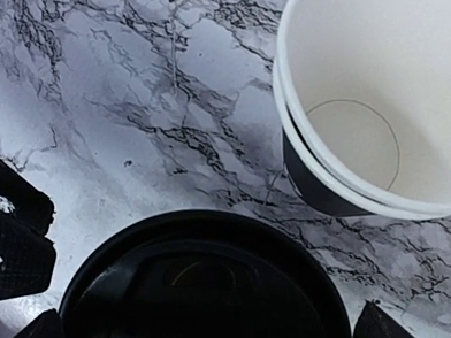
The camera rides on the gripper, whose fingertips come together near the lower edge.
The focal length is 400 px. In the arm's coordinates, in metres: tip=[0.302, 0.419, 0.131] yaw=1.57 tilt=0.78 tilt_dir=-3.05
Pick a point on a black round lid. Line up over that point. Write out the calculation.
Black round lid: pixel (200, 313)
Going straight down, the gripper lands at: (210, 335)
Offset right in the image ≈ -0.002 m
Offset up in the image ≈ 0.007 m
Image right, in the arm's axes = (cos(yaw), sin(yaw)) = (cos(1.57), sin(1.57)) = (0.001, 1.000)
Image up, in the arm's axes = (-sin(yaw), cos(yaw)) = (-1.000, 0.001)
Move = offset right * image right + offset up * image up = -0.002 * (0.001, 1.000) + 0.007 * (-1.000, 0.001) = (-0.007, -0.002) m
New position = tip + move = (0.302, 0.419) + (-0.007, -0.002) = (0.295, 0.417) m
Distance to move = sqrt((-0.007)^2 + (-0.002)^2) = 0.007 m
Lined up before the move (within 0.02 m)? 0.007 < 0.02, so yes
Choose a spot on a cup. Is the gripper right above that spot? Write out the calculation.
Cup: pixel (405, 71)
Going straight down, the gripper lands at: (210, 335)
Offset right in the image ≈ 0.084 m
Offset up in the image ≈ 0.095 m
Image right, in the arm's axes = (cos(yaw), sin(yaw)) = (cos(1.57), sin(1.57)) = (0.001, 1.000)
Image up, in the arm's axes = (-sin(yaw), cos(yaw)) = (-1.000, 0.001)
Move = offset right * image right + offset up * image up = 0.084 * (0.001, 1.000) + 0.095 * (-1.000, 0.001) = (-0.095, 0.084) m
New position = tip + move = (0.302, 0.419) + (-0.095, 0.084) = (0.207, 0.503) m
Distance to move = sqrt((-0.095)^2 + 0.084^2) = 0.127 m
Lined up (within 0.02 m)? 0.127 >= 0.02, so no
